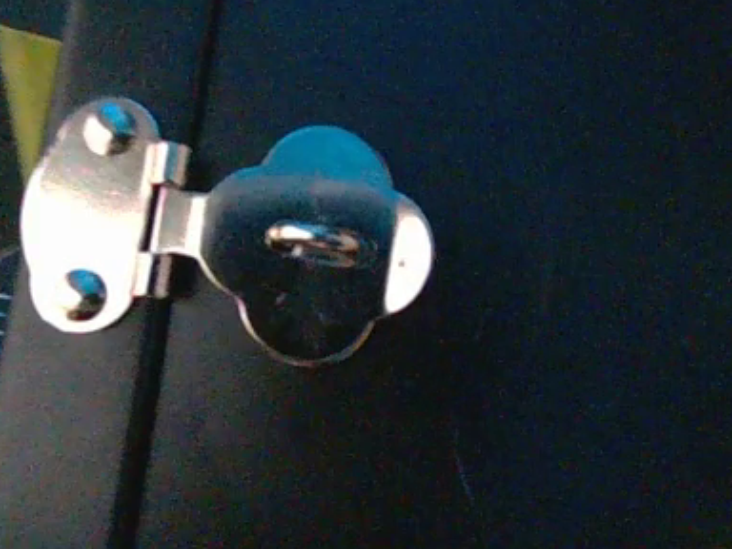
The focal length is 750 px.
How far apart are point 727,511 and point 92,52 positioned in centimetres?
7.9

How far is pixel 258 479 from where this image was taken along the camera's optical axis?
2.94 inches

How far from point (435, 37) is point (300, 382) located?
0.124ft

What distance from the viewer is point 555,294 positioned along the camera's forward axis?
0.075 meters

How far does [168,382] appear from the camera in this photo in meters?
0.075

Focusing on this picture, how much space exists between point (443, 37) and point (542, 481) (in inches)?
1.81

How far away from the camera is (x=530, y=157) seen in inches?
2.98

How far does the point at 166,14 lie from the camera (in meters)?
0.077

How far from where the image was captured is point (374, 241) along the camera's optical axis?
67 millimetres

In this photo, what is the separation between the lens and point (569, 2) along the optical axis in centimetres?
7.6

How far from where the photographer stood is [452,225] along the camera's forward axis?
7.5 cm

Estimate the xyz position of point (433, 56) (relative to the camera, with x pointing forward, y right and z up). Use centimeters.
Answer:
(7.6, 0.7, 2.3)

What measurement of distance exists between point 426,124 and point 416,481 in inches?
1.41

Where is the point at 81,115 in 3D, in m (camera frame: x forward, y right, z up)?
(0.074, -0.028, 0.016)

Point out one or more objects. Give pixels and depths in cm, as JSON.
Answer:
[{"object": "small silvery metal hasp", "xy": [233, 239], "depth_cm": 6.8}]
